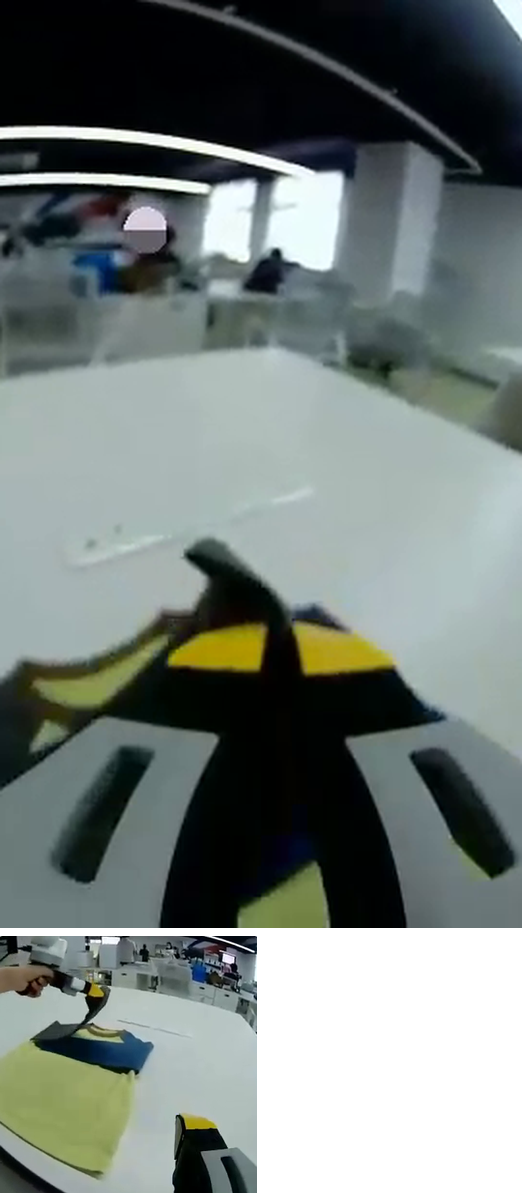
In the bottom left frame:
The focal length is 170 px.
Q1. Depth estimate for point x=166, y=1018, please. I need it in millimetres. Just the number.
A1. 724

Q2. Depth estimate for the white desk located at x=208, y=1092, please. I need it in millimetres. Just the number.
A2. 374

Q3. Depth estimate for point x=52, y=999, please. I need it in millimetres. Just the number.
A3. 825

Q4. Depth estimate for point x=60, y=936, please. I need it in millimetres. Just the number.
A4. 2208

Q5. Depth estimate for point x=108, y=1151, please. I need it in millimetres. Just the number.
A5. 238

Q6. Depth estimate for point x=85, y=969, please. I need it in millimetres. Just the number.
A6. 2336

